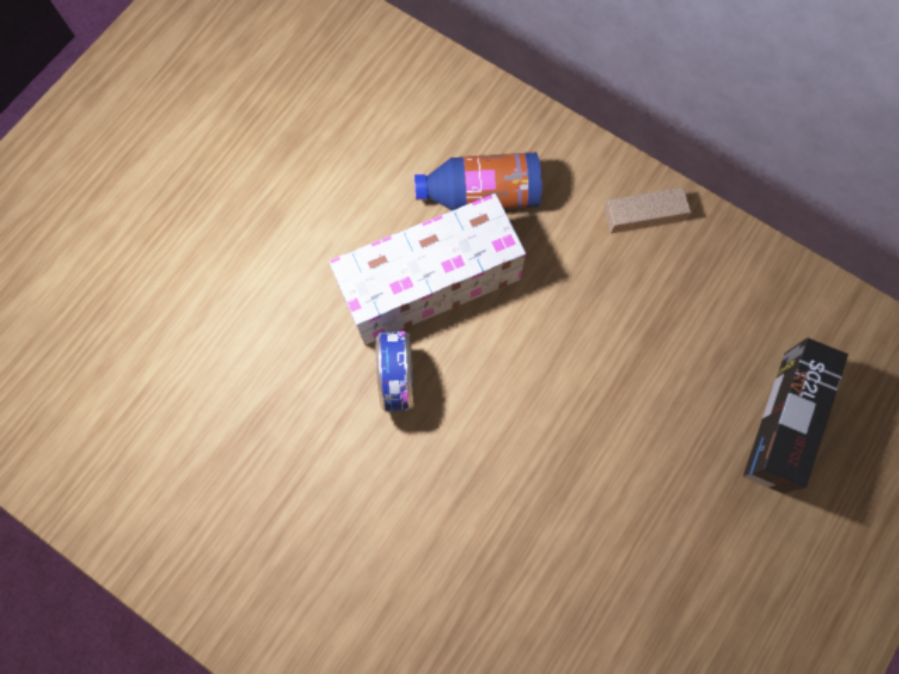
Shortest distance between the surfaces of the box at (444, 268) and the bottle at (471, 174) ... 0.7 centimeters
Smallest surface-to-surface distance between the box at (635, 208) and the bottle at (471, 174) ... 8.0 centimeters
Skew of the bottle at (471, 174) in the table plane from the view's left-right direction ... 4°
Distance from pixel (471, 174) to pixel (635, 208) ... 19.7 centimeters
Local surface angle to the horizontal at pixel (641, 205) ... 0°
